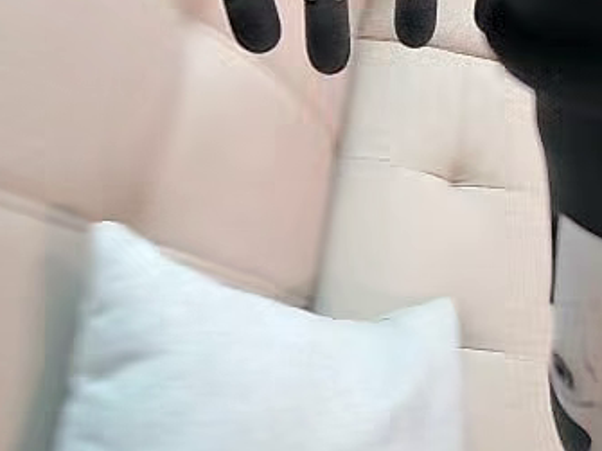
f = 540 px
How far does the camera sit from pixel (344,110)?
0.742 m
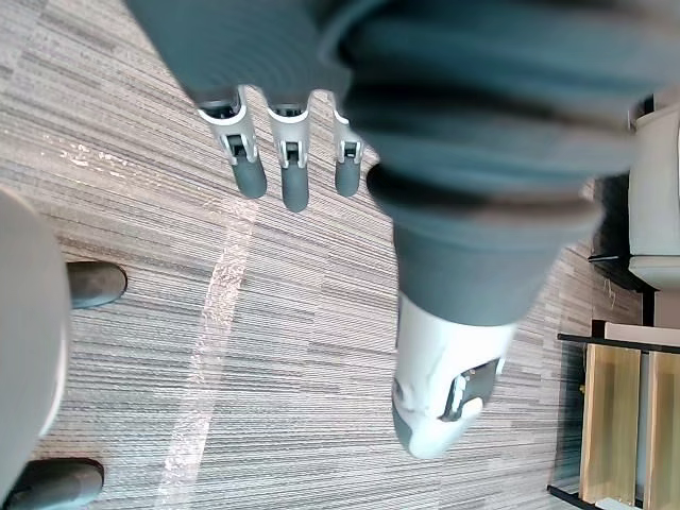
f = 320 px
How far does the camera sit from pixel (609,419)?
1.175 m
